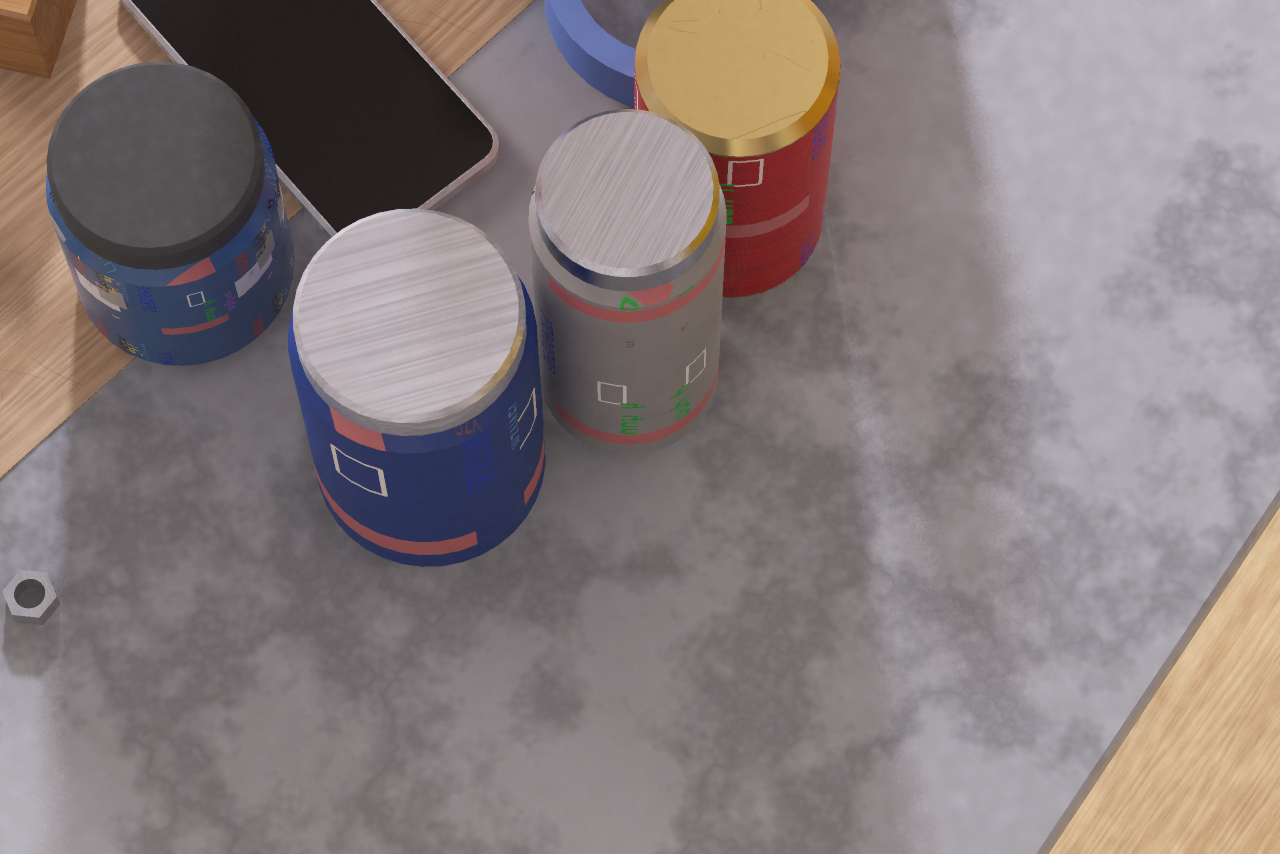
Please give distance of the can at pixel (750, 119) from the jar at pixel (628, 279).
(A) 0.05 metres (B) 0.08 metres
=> B
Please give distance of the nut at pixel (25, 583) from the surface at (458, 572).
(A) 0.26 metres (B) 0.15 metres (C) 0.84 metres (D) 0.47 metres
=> B
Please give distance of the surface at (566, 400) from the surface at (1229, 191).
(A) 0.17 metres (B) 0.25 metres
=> B
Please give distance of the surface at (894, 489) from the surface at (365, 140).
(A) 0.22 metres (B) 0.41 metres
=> A
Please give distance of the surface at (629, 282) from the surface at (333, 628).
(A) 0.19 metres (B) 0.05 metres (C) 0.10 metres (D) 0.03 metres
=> A
